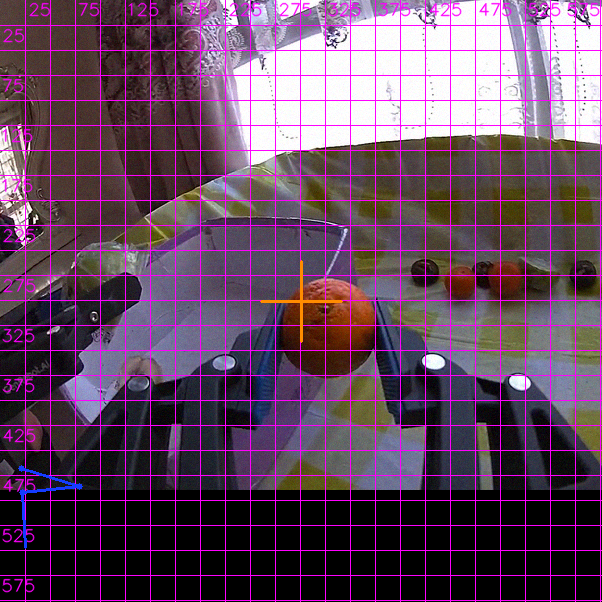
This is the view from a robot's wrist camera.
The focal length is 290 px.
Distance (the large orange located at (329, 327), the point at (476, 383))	5 centimetres
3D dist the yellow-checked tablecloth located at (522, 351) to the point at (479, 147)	32 centimetres
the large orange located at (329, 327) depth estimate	10 centimetres
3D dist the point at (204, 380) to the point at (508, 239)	43 centimetres
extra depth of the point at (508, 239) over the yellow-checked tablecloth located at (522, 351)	13 centimetres
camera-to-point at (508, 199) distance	36 centimetres
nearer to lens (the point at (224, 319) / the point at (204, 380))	the point at (204, 380)
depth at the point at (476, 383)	7 centimetres
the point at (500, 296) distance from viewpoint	31 centimetres
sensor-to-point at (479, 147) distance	38 centimetres
